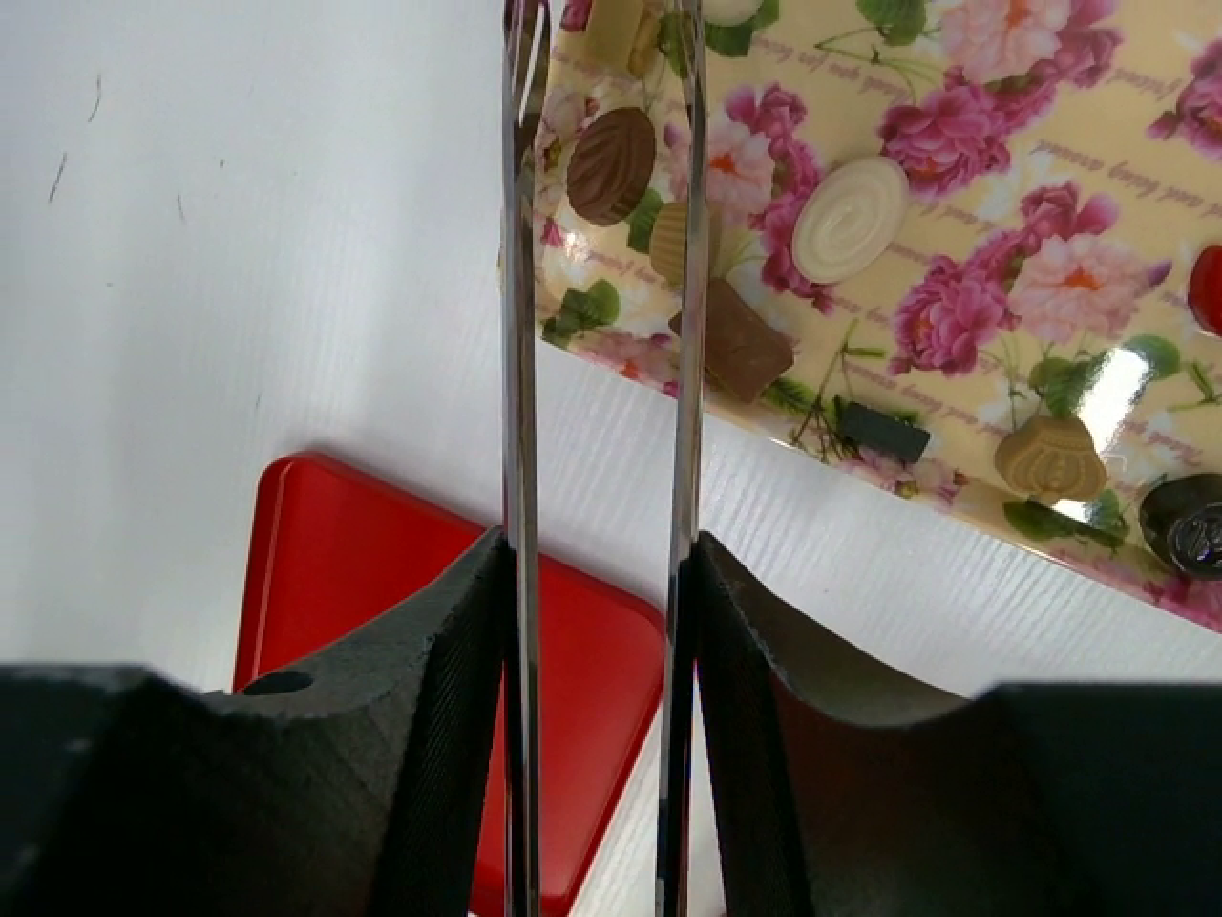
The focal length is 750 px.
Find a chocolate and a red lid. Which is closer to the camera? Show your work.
Chocolate: pixel (617, 148), depth: about 22.7 cm
Red lid: pixel (346, 545), depth: about 31.7 cm
Compare the depths: 22.7 < 31.7
Closer to the camera: chocolate
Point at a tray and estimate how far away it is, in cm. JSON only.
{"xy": [1051, 128], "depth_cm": 19.8}
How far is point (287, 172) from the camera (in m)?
0.28
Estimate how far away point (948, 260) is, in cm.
21.5
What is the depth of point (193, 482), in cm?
33.6
